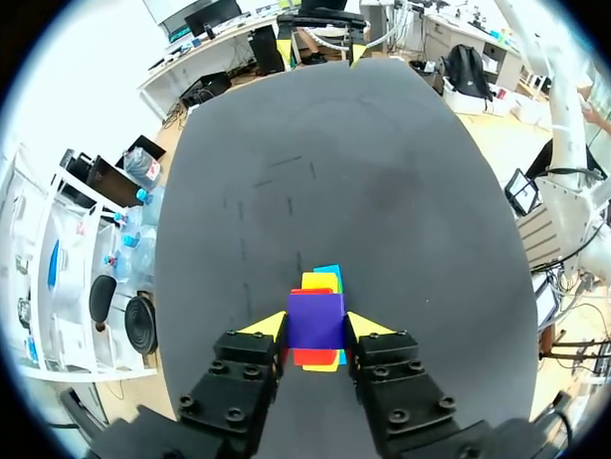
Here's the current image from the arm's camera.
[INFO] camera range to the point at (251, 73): 209 cm
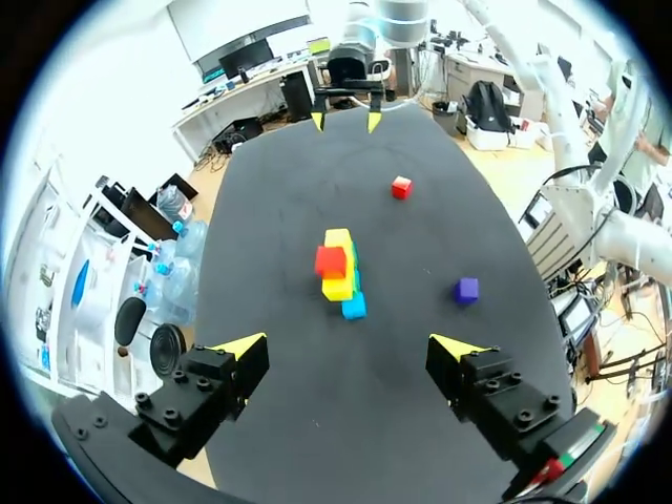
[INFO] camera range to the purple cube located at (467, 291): 29 cm
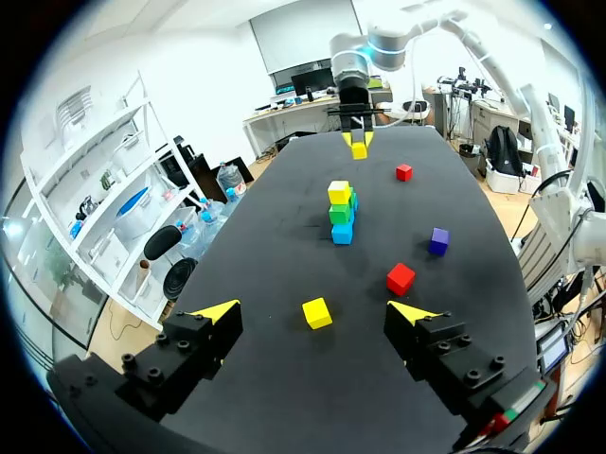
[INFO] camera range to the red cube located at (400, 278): 25 cm
